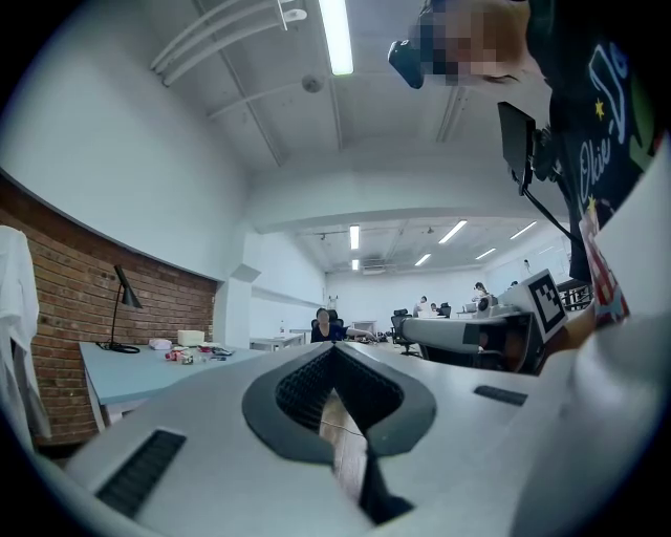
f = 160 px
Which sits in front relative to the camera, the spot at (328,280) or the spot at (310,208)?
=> The spot at (310,208).
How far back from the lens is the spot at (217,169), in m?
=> ~1.38 m.
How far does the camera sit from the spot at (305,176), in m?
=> ~1.91 m.
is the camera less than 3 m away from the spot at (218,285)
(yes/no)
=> Yes.
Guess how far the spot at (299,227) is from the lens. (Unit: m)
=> ~1.91 m.
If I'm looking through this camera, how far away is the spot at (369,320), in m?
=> ~5.12 m.
